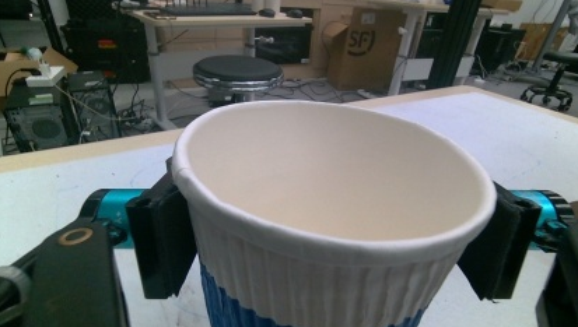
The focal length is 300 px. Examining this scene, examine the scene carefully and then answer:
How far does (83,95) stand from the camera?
1.37 m

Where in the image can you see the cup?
[329, 228]

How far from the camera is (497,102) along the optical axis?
52.9 cm

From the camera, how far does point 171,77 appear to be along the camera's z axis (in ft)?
5.66

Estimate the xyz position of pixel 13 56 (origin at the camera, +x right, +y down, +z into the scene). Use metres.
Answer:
(-1.783, -0.693, 1.961)

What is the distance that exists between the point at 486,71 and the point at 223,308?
4.35 m

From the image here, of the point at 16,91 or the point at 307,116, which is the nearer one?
the point at 307,116

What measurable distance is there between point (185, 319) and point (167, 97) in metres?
2.35

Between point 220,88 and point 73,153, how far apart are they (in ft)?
2.42

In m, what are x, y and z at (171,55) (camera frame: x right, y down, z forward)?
(-0.649, -0.599, 1.674)

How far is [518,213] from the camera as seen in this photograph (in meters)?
0.07

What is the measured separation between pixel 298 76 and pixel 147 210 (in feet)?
9.46

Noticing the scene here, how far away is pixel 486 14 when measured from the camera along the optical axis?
85.18 inches

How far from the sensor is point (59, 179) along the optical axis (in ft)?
0.85

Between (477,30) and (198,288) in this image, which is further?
(477,30)

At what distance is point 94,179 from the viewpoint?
0.26 meters

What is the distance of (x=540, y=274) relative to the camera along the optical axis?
7.91 inches

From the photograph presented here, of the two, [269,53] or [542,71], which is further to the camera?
[542,71]
